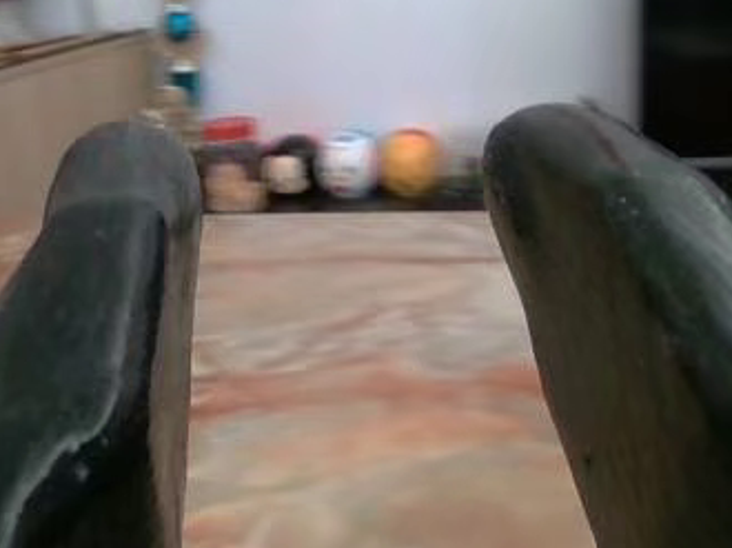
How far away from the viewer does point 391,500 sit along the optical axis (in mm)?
481

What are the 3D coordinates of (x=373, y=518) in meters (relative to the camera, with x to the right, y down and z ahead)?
(0.001, 0.122, 0.467)

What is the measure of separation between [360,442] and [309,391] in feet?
0.234

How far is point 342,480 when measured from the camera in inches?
19.63

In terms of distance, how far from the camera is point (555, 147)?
88 mm

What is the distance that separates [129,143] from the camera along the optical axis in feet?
0.279

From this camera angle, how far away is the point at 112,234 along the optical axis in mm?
68

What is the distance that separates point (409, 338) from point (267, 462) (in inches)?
7.07

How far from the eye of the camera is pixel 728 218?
7.4cm

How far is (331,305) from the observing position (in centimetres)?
73.3

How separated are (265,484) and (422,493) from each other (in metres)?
0.085

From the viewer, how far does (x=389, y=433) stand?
1.773ft

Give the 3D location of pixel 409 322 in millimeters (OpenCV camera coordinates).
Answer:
(29, 36, 691)

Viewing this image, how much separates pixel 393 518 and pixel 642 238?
1.357ft

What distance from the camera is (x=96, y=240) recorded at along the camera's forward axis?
0.067m

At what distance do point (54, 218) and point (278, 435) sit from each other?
484mm

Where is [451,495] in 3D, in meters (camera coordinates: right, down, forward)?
(0.041, 0.113, 0.481)
